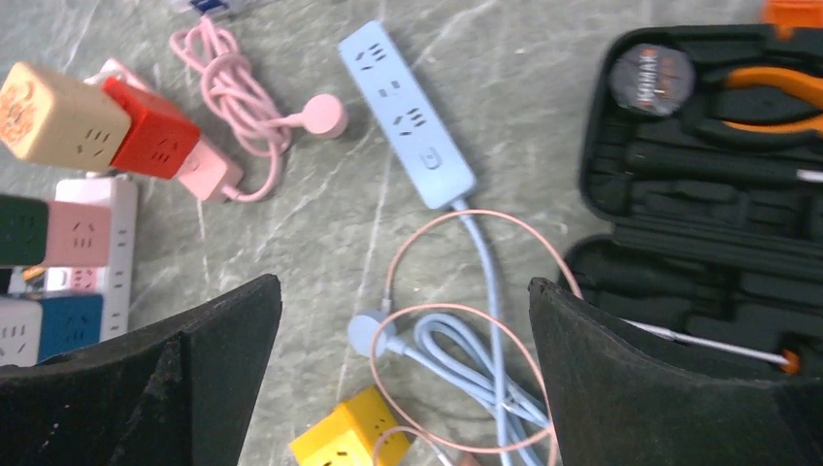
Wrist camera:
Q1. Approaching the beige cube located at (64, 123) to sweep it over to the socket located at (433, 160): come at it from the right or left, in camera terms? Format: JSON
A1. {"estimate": "left"}

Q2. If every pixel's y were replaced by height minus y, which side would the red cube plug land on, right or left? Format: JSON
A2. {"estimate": "left"}

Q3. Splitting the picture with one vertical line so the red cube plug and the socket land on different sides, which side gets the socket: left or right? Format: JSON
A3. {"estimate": "right"}

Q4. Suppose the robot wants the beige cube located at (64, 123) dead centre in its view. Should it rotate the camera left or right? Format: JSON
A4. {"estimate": "left"}

